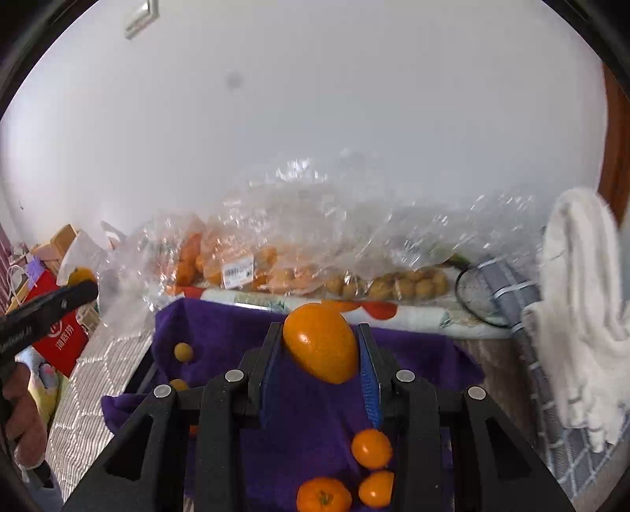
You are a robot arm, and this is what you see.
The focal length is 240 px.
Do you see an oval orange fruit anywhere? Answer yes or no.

Yes

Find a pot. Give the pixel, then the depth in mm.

This photo doesn't show any pot.

